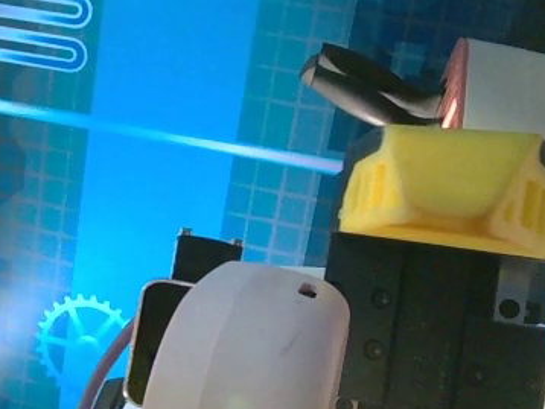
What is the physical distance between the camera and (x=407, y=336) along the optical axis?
0.609 feet

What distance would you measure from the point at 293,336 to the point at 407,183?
2.33 inches

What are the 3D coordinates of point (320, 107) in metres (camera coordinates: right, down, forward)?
(0.055, -0.115, 0.722)

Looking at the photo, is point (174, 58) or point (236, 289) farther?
point (174, 58)

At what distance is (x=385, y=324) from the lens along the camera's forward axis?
0.187 m

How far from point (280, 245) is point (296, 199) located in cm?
6.1

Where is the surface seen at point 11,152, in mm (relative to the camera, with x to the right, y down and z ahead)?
(-348, -69, 771)

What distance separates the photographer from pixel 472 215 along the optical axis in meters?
0.124

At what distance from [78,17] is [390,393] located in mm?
681

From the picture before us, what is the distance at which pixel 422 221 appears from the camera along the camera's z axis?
0.416 ft

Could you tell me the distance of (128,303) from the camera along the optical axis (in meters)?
0.784

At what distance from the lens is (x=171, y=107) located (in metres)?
0.740

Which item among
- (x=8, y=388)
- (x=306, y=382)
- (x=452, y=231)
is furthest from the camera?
(x=8, y=388)

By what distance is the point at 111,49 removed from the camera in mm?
736

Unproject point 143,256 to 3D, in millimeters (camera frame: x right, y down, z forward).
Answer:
(-169, 68, 772)

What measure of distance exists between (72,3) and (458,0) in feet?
1.496

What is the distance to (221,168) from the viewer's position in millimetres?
744

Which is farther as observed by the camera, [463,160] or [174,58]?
[174,58]

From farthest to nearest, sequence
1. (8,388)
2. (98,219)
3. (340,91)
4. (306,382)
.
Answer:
(8,388)
(98,219)
(340,91)
(306,382)

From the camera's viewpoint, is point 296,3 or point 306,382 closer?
point 306,382

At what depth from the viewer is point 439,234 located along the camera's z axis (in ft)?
0.412

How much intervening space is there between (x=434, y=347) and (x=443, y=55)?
1.890 feet

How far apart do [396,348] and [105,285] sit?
2.154 feet
